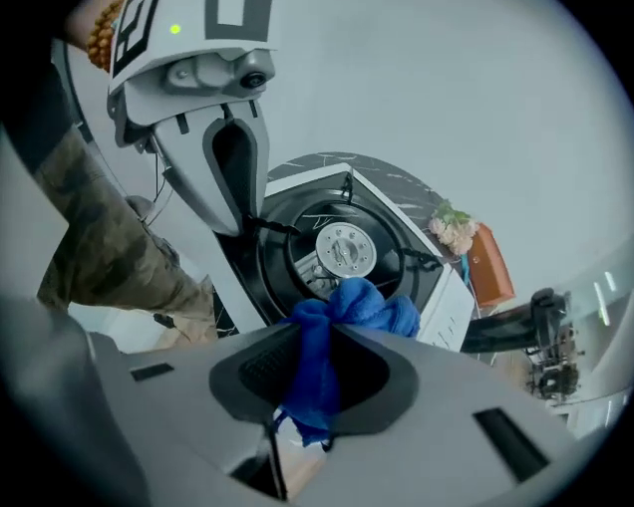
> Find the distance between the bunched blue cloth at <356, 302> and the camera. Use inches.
Approximately 4.4 in.
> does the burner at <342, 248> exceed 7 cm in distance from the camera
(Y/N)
Y.
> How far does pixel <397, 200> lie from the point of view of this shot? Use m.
Approximately 0.371 m.
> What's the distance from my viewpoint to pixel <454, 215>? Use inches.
Approximately 11.9 in.
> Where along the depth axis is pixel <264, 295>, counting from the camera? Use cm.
Approximately 12.0 cm.
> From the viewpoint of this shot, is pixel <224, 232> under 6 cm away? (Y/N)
N.
